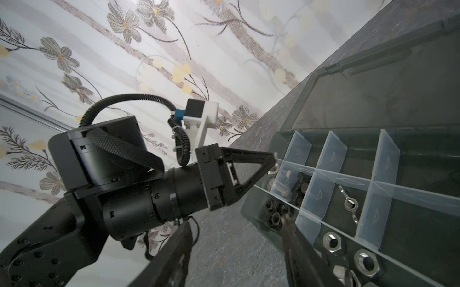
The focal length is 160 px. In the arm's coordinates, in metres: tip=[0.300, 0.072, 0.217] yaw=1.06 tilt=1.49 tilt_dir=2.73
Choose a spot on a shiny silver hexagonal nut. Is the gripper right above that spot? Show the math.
Shiny silver hexagonal nut: pixel (333, 243)
Spot straight below the gripper: below the image
Error right in the image ≈ -0.031 m
Error up in the image ≈ 0.058 m
Image right, in the arm's axes = (cos(yaw), sin(yaw)) = (cos(1.06), sin(1.06)) = (0.489, 0.872)
Image up, in the arm's axes = (-sin(yaw), cos(yaw)) = (-0.872, 0.489)
Move = error right × image right + error up × image up = -0.031 × (0.489, 0.872) + 0.058 × (-0.872, 0.489) = (-0.066, 0.001) m
New position = tip + move = (0.300, 0.072) + (-0.066, 0.001) = (0.234, 0.073) m
Length of the move = √((-0.066)² + 0.001²) = 0.066 m
Lined up (within 0.02 m)? 0.066 ≥ 0.02, so no
